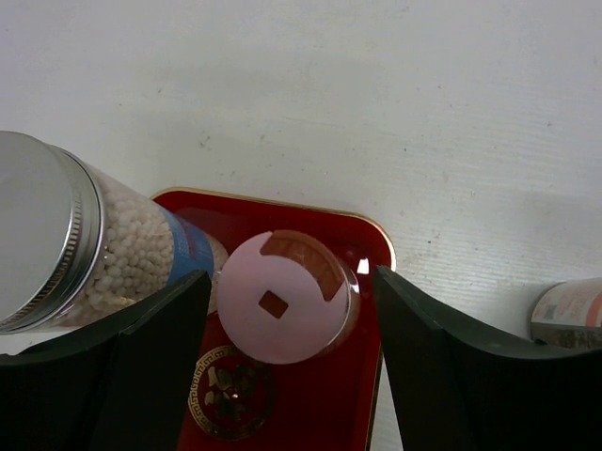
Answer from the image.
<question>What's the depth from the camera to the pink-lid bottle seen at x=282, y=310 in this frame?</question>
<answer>about 12.7 centimeters</answer>
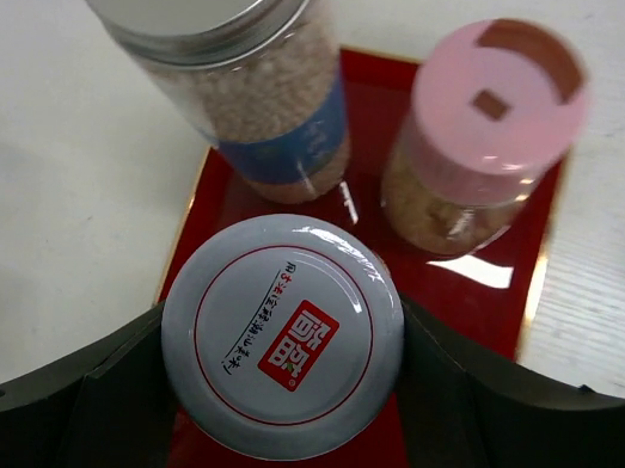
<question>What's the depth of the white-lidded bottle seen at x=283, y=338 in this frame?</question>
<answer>about 11.6 centimeters</answer>
